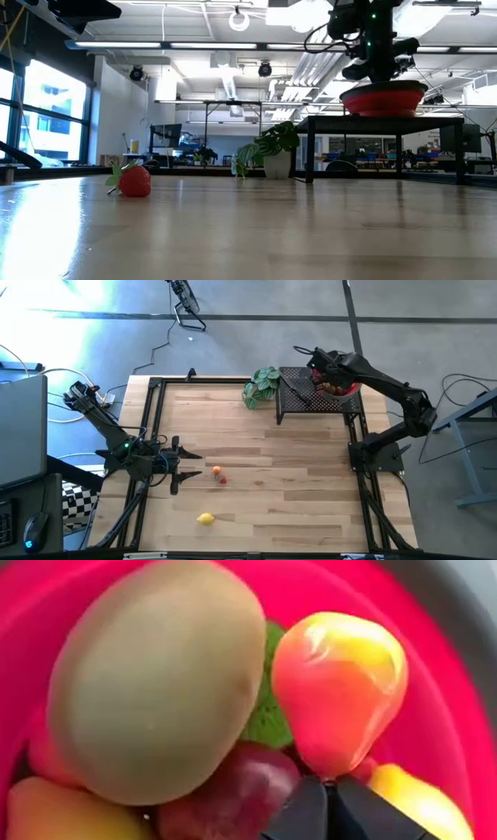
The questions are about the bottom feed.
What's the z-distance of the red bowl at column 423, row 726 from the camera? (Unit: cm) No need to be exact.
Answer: Roughly 17 centimeters.
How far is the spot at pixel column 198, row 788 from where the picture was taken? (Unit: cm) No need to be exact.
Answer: Somewhere near 12 centimeters.
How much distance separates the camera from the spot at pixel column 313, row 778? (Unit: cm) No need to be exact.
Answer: It's about 10 centimeters away.
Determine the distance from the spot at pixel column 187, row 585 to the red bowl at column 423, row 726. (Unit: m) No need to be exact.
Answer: roughly 0.10 meters
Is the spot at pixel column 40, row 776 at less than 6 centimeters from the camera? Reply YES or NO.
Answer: NO
